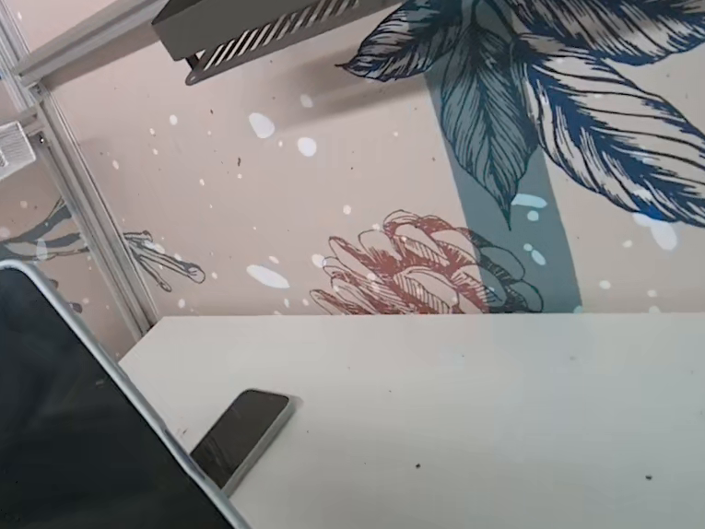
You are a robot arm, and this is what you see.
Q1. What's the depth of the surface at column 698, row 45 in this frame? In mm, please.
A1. Looks like 535 mm.

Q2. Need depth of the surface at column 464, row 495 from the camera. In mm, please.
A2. The camera is 511 mm from the surface at column 464, row 495.

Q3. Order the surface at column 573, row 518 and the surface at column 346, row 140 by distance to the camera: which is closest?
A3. The surface at column 573, row 518 is closest.

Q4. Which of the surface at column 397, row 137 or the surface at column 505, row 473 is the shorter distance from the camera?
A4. The surface at column 505, row 473 is closest.

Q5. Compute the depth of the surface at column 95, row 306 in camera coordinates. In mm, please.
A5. About 920 mm.

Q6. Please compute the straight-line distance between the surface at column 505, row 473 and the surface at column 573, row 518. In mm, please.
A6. About 58 mm, straight-line.

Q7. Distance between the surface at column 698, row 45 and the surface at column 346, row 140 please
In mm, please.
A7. It comes to 303 mm.

